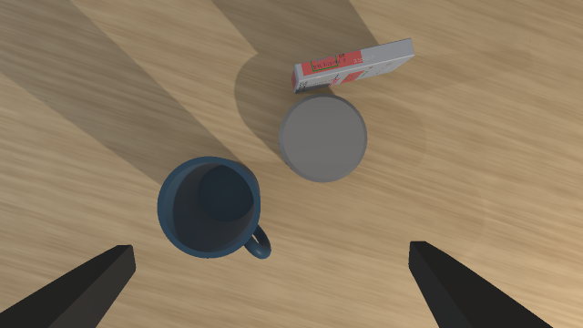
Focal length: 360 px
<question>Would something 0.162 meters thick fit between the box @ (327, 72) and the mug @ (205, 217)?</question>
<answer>no</answer>
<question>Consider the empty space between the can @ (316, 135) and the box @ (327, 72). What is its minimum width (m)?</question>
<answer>0.009</answer>
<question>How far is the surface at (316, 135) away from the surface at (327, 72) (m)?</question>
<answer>0.060</answer>
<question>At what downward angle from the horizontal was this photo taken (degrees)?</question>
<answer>87</answer>
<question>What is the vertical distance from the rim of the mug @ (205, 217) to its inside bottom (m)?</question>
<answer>0.096</answer>
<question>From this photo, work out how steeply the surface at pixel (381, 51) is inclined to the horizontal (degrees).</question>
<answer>0</answer>
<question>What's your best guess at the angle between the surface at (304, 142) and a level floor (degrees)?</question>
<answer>0</answer>
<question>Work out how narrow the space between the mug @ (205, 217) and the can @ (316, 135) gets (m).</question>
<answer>0.032</answer>
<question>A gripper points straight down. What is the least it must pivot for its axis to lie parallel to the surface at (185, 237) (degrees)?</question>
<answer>2</answer>
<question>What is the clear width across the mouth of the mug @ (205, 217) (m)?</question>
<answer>0.067</answer>
